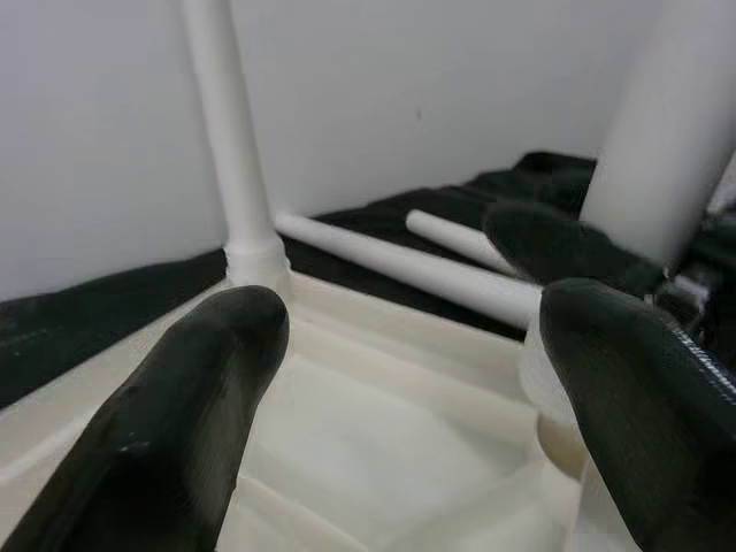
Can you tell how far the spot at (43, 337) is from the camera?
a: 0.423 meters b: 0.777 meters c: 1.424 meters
a
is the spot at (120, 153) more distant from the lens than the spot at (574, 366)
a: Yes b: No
a
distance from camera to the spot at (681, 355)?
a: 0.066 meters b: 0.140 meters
a
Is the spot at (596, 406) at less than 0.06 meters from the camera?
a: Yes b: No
b
